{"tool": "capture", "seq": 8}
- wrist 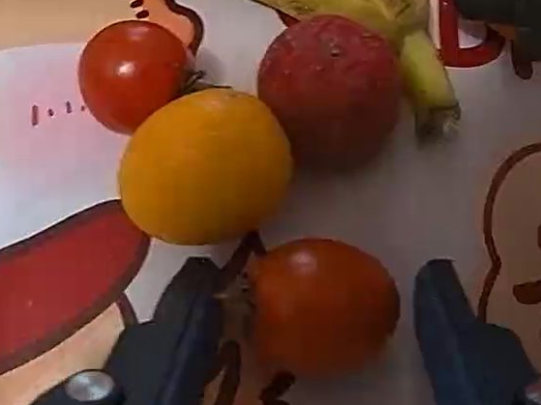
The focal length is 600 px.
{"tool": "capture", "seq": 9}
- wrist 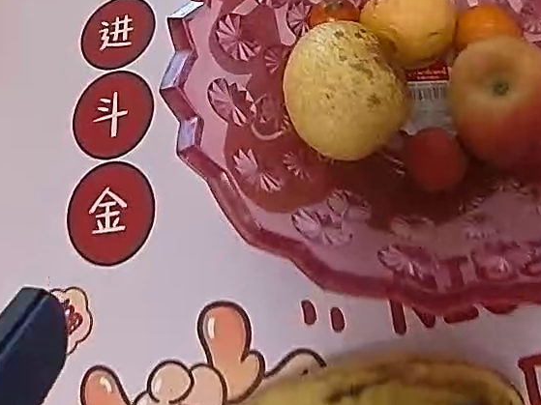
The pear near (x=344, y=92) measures six centimetres across.
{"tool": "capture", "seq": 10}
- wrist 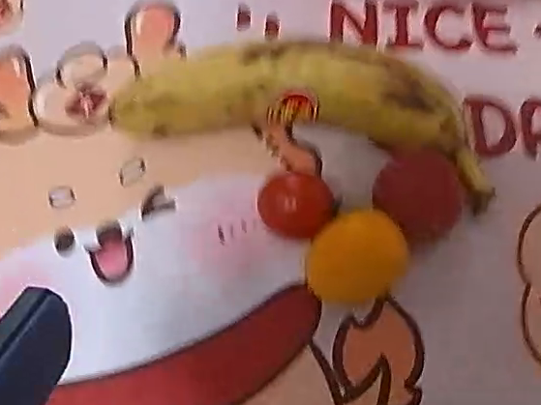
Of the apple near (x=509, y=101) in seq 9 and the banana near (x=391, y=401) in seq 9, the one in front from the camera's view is the banana.
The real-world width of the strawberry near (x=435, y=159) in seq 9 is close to three centimetres.
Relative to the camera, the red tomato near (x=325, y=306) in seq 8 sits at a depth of ten centimetres.
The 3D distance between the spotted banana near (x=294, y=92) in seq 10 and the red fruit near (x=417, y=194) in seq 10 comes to six centimetres.
